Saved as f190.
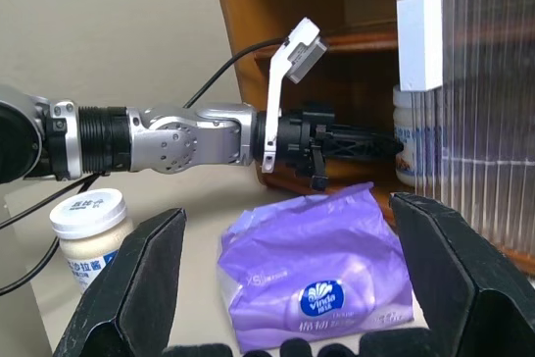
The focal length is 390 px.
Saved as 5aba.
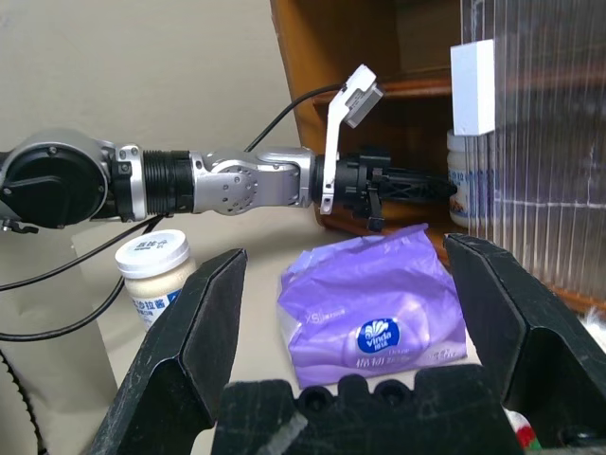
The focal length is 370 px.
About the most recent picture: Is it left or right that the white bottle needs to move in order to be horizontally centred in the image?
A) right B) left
A

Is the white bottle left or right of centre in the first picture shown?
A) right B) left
B

